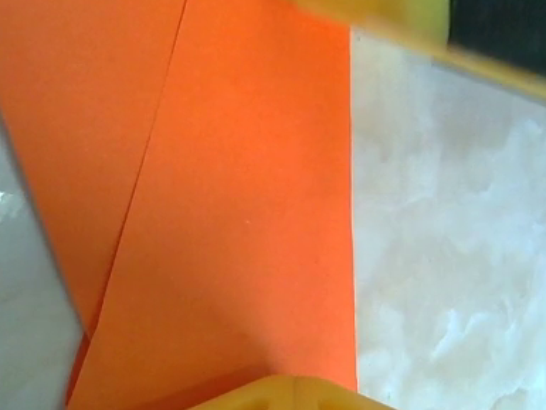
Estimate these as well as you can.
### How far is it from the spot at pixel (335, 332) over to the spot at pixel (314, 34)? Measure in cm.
About 5.5 cm.

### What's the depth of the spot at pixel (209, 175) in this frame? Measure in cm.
About 8.8 cm.

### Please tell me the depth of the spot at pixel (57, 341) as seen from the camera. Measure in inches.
About 2.9 in.

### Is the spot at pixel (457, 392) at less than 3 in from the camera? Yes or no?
No.

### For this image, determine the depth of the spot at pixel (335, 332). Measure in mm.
About 105 mm.

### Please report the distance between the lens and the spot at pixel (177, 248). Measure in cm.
About 8.5 cm.

